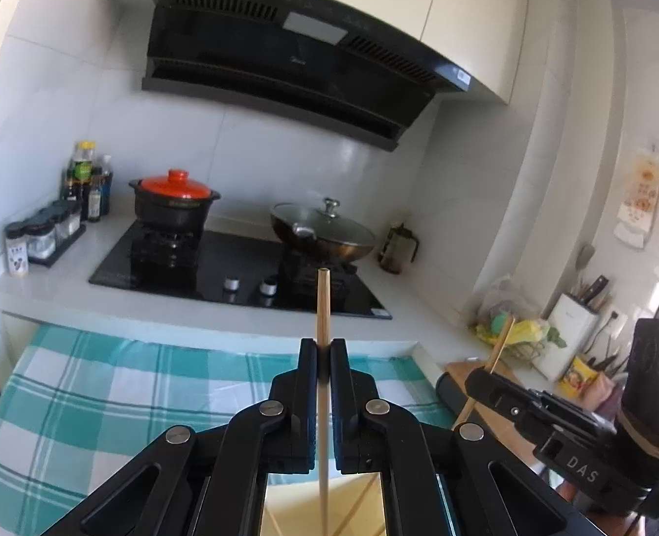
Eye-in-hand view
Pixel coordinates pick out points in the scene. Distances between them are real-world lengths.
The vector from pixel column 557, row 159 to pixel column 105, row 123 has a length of 59.3 inches.
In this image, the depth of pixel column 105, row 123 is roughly 27.9 inches.
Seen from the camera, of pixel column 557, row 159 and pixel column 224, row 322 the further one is pixel column 557, row 159.
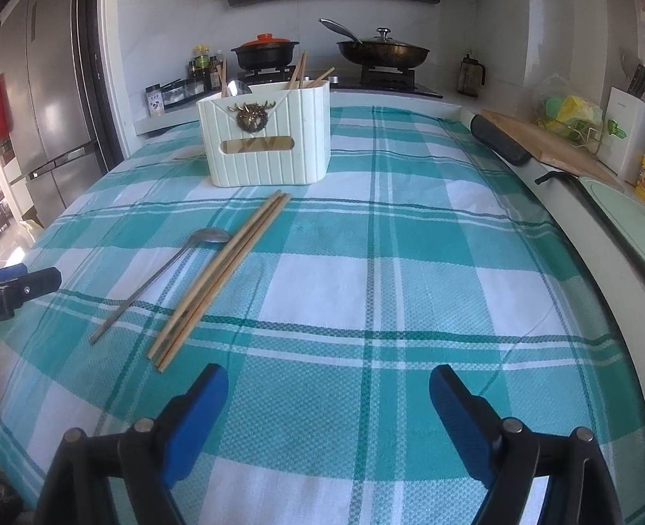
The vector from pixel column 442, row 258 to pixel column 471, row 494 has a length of 7.6 inches.
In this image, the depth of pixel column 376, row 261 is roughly 9.5 inches.
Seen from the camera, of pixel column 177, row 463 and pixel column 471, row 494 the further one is pixel column 471, row 494.
